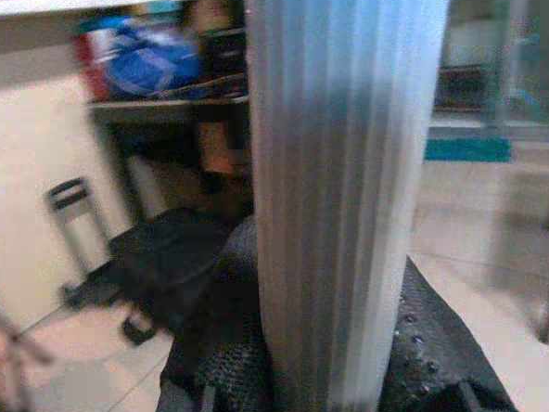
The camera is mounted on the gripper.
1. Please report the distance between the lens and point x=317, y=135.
Approx. 5.6 cm.
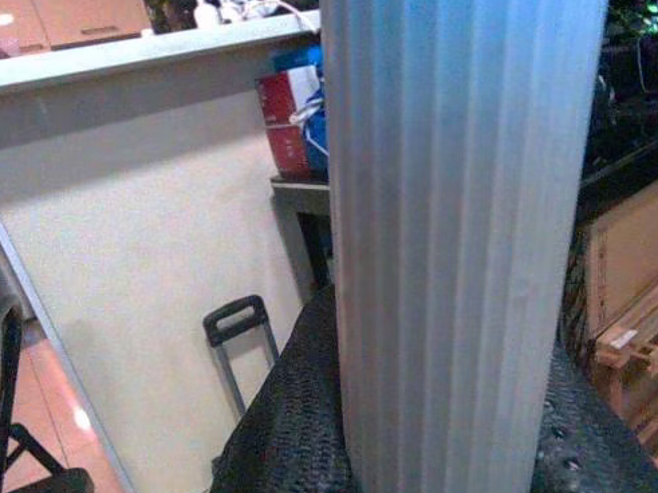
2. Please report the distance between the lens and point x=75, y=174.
Approx. 106.9 cm.
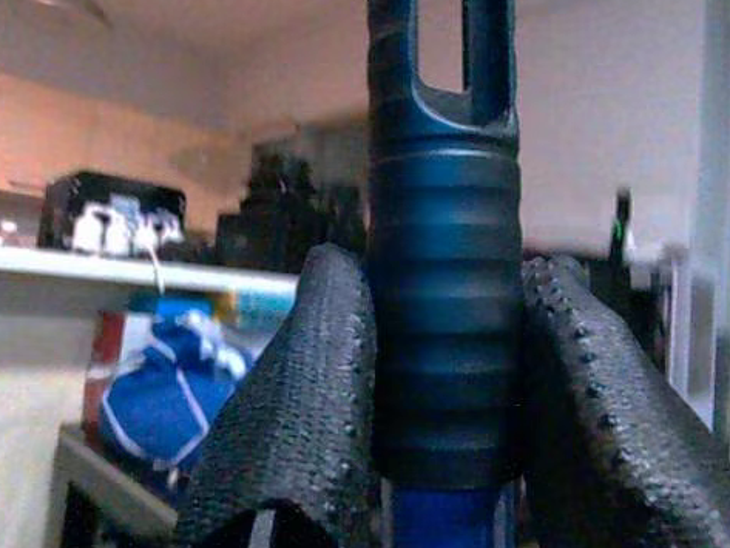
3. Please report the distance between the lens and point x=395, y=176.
Approx. 8.4 cm.
